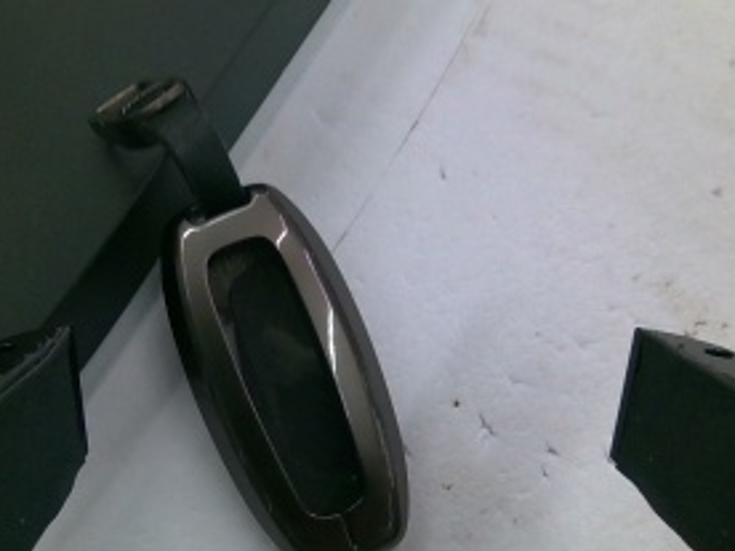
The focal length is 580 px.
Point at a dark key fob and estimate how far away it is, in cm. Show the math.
Location: (267, 326)
Edge pixels: (179, 350), (345, 284)
Apparent size = √((345 − 179)² + (350 − 284)²) = 179 px
True size ≈ 4.0 cm
Depth = focal length × true size / apparent size = 580 × 4.0 / 179 = 13.0 cm
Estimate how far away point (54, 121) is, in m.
0.166
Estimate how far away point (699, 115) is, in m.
0.161
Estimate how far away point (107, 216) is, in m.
0.158
